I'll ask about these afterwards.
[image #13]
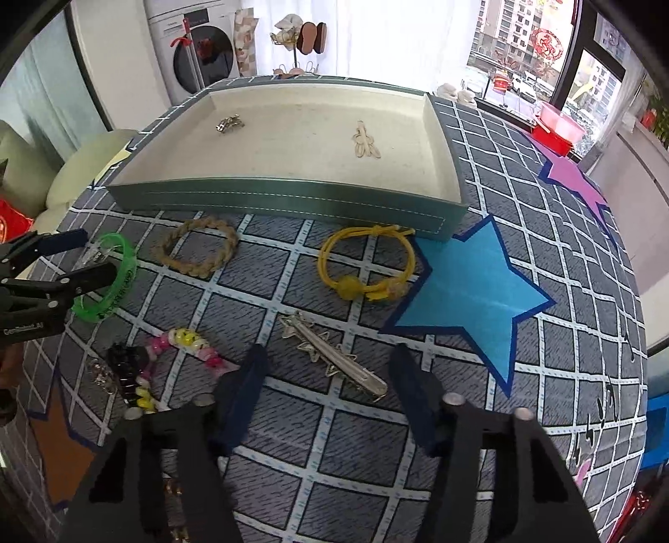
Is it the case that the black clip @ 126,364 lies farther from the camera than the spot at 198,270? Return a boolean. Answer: false
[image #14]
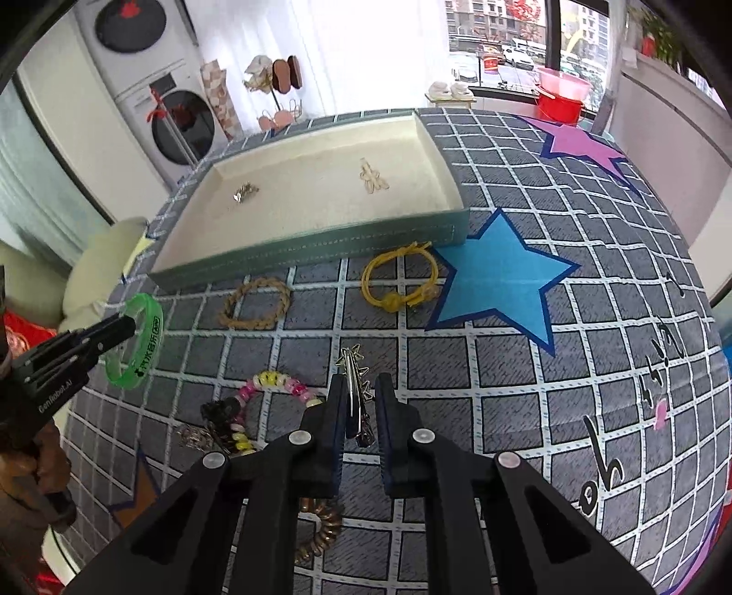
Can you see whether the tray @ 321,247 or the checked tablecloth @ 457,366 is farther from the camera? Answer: the tray
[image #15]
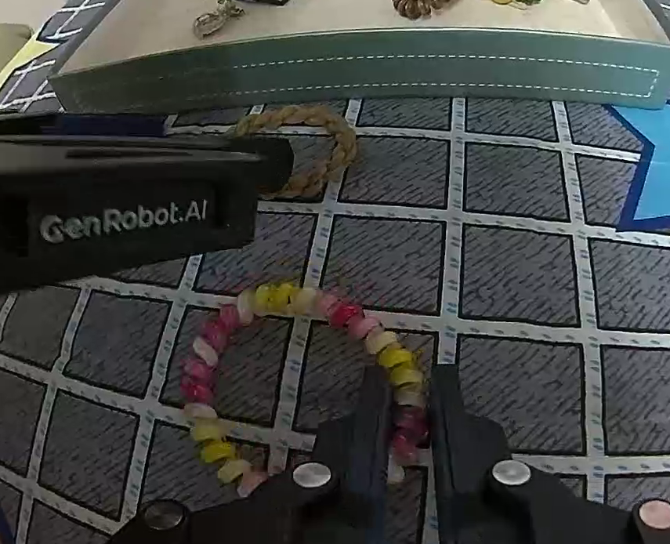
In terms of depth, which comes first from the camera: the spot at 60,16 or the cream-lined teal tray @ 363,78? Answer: the cream-lined teal tray @ 363,78
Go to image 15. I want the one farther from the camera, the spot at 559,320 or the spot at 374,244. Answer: the spot at 374,244
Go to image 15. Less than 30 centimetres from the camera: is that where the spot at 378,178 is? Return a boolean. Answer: true
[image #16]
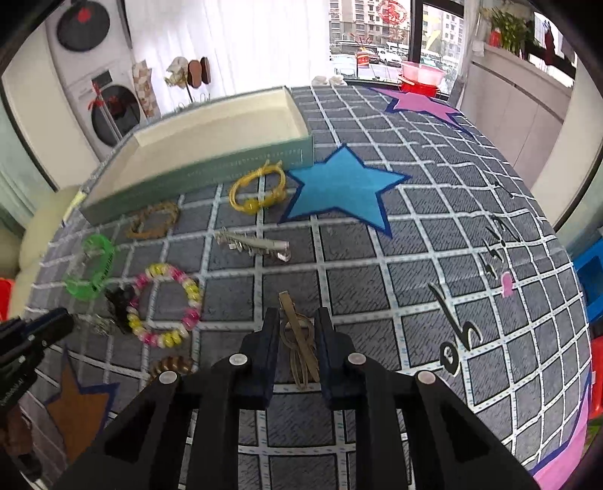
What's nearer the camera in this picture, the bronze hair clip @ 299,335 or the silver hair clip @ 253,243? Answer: the bronze hair clip
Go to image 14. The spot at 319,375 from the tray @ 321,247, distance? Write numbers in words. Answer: nine centimetres
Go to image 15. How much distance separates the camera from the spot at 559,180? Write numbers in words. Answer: sixteen centimetres
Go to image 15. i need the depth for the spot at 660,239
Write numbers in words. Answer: fourteen centimetres
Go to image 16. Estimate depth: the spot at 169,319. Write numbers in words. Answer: fourteen centimetres
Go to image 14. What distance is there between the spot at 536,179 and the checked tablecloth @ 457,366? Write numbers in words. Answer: twenty-three centimetres
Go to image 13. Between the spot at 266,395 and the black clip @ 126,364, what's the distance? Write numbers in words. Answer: eight centimetres
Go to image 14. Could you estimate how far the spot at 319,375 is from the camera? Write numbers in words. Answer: seventeen centimetres
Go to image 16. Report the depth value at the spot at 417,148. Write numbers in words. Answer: twenty-three centimetres
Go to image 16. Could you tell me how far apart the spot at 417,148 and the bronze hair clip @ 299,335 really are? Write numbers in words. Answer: twenty-five centimetres
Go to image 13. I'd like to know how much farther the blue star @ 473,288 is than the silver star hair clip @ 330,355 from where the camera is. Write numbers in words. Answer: two centimetres
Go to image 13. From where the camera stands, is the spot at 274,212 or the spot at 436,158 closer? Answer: the spot at 274,212
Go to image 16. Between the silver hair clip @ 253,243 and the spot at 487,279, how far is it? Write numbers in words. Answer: nineteen centimetres
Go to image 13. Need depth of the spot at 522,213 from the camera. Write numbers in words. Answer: eighteen centimetres
